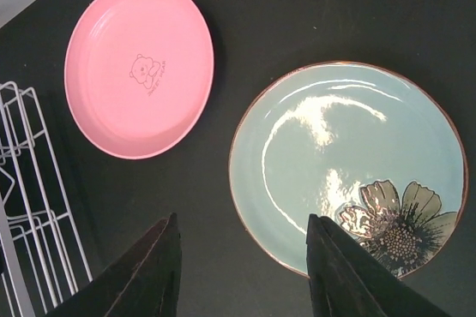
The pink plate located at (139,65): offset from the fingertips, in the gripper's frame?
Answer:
Left 120 millimeters, down 45 millimeters, forward 307 millimeters
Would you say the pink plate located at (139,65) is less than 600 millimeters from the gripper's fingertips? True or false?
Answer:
True
